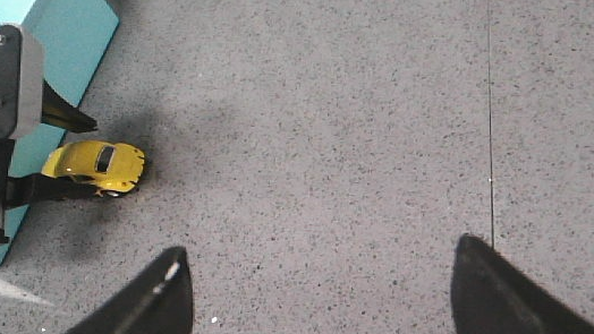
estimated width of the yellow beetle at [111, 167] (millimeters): 37
